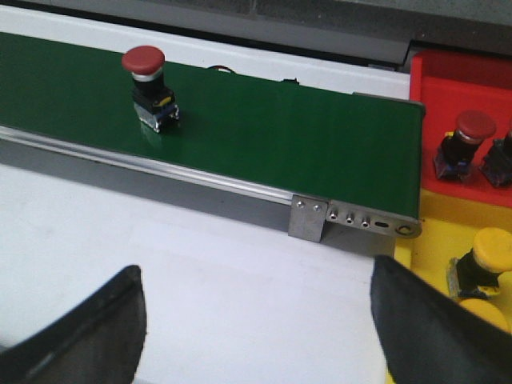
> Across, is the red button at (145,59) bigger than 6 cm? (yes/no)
No
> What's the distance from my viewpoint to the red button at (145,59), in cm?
Roughly 35.6 cm
